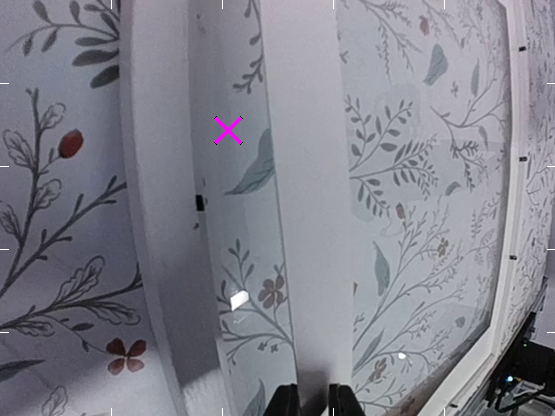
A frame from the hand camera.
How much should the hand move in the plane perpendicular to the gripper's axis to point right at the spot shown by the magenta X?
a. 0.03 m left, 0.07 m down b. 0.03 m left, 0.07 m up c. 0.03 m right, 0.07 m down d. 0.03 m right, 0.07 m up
b

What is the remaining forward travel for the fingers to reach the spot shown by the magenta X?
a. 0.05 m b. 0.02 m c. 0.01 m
a

